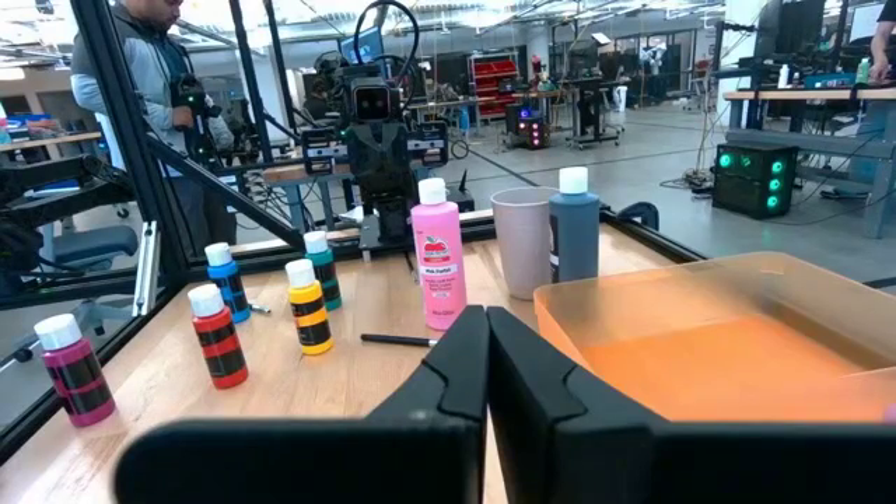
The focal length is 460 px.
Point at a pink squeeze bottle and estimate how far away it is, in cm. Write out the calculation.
Position in the image: (434, 214)
Edges: (418, 256), (462, 251)
Size in pixels = √((462 - 418)² + (256 - 251)²) = 44 px
Real size ≈ 4.7 cm
Depth = focal length × real size / size in pixels = 460 × 4.7 / 44 = 49.1 cm
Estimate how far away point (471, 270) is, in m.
0.66
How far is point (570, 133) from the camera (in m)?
5.34
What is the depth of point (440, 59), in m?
4.73
